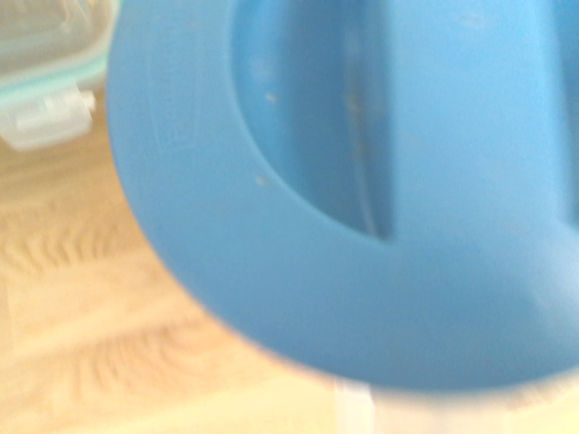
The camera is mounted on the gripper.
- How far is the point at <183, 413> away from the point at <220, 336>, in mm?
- ~48 mm
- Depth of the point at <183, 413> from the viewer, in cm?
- ~32.2 cm
